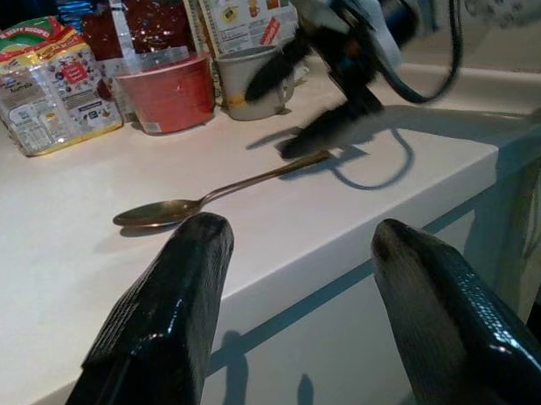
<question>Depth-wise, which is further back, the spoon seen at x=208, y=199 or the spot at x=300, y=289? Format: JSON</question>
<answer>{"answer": "spoon seen at x=208, y=199"}</answer>
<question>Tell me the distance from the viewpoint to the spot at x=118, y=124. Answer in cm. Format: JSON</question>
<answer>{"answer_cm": 53.7}</answer>
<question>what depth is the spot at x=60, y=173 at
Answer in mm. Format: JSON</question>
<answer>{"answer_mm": 422}</answer>
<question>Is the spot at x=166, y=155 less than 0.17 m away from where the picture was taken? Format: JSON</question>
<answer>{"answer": false}</answer>
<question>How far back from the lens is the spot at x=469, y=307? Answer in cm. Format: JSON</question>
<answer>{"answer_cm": 6.2}</answer>
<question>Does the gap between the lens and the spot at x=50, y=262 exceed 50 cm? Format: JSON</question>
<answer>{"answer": false}</answer>
